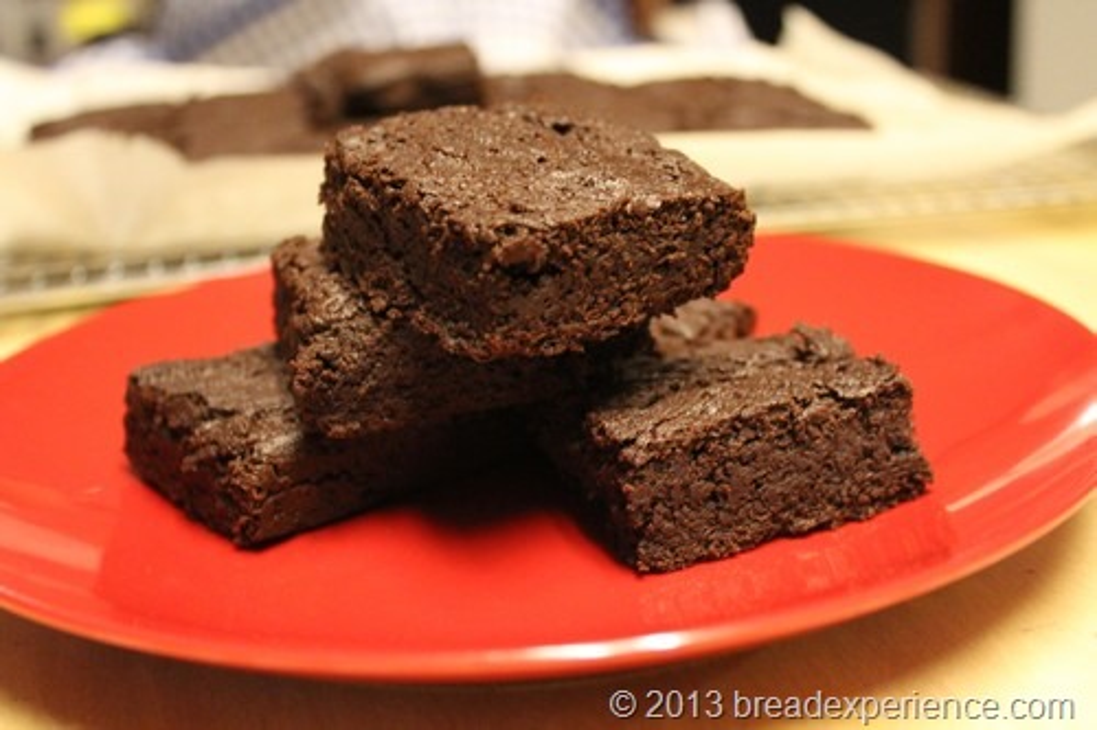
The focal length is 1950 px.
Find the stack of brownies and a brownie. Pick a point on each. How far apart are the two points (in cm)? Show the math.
Stack of brownies: at (527, 351), depth ≈ 30.2 cm
Brownie: at (527, 226), depth ≈ 29.7 cm
Offset in the image plane ≈ 1.9 cm
Depth offset = 30.2 − 29.7 = 0.5 cm
Total distance = √(offset in the image plane² + depth offset²) = √(1.9² + 0.5²) = 2.0 cm
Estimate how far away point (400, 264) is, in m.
0.32
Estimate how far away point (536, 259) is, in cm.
29.7
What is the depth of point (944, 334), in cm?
37.1
